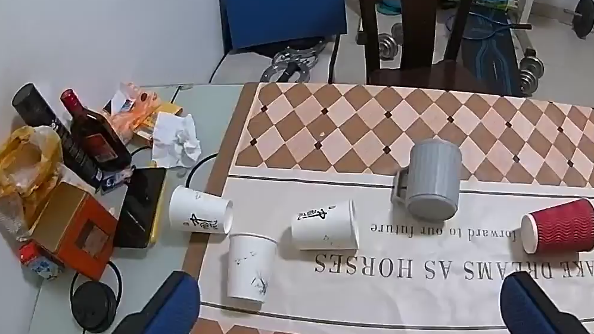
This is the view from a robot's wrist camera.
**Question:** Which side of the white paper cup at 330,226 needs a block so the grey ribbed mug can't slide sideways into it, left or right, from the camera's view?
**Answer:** Right

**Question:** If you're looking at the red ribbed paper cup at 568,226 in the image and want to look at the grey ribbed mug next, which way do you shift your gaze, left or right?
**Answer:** Left

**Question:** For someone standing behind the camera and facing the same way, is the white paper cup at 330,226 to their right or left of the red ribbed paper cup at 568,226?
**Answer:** Left

